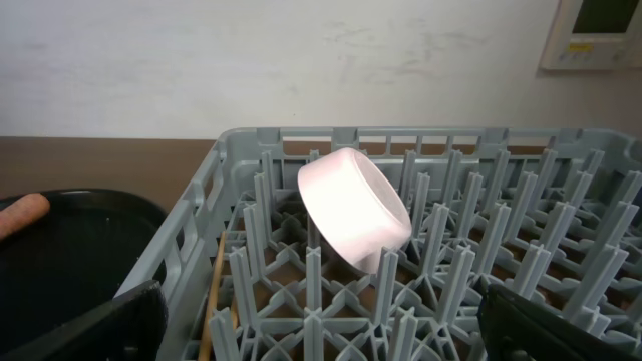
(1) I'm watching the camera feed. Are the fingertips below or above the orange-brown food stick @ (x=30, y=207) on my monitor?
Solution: below
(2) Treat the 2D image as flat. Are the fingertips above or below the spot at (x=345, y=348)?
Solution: above
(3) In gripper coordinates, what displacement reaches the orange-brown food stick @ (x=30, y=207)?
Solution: left: 34 cm; down: 12 cm; forward: 26 cm
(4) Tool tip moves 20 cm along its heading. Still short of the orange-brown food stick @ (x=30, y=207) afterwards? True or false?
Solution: true
